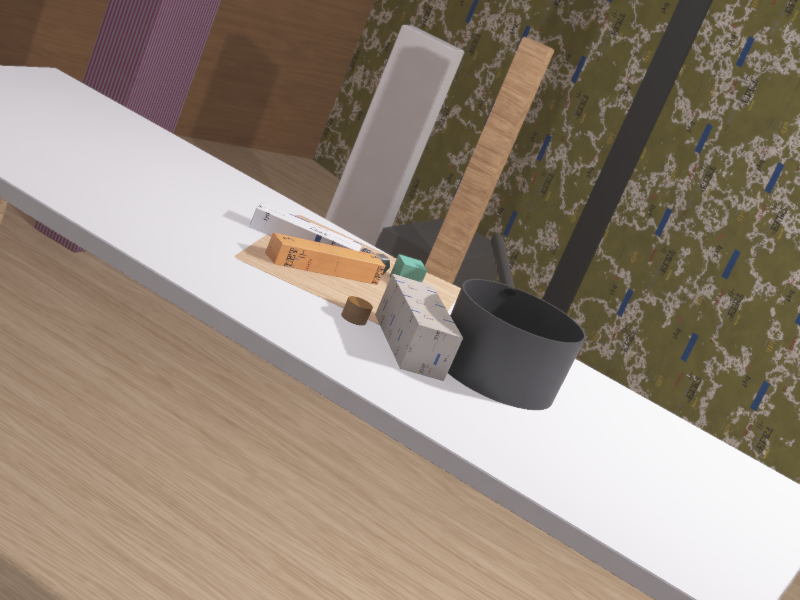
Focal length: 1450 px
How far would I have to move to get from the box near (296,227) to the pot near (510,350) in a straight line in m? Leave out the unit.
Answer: 0.49
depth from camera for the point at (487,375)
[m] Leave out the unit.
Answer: 2.09
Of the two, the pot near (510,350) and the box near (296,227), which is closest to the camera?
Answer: pot
